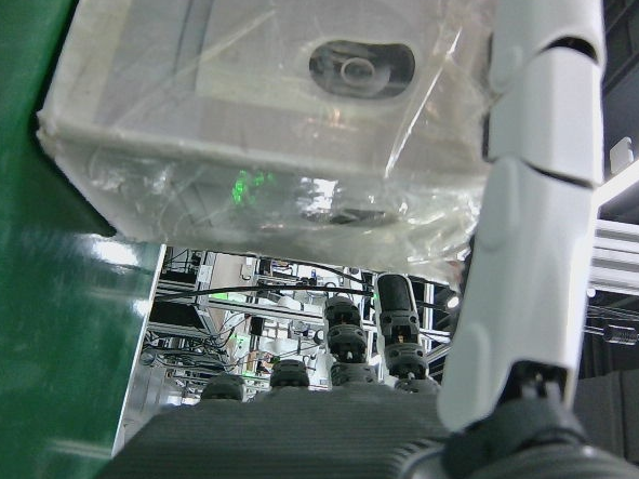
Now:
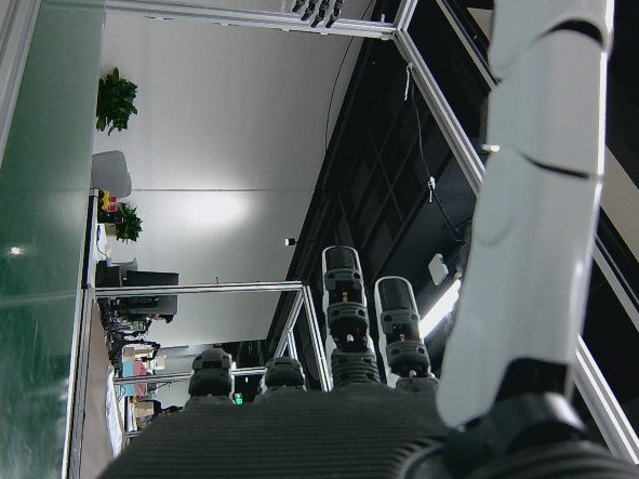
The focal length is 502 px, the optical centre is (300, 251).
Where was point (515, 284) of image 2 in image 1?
moved
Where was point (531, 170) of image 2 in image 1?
moved
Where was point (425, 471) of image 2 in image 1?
on the gripper
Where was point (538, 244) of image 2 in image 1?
moved
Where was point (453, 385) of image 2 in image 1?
on the gripper
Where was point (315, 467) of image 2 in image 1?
on the gripper
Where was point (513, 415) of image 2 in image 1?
on the gripper
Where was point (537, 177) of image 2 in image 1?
moved
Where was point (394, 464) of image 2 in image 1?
on the gripper
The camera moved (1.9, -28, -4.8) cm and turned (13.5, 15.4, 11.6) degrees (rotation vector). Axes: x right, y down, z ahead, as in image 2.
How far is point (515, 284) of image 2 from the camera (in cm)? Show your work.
Same point in image 1: it moved, so can't triangulate
Depth by eye ~ 8.9 cm
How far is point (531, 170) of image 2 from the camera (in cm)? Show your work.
Same point in image 1: it moved, so can't triangulate
Depth by eye ~ 9.2 cm
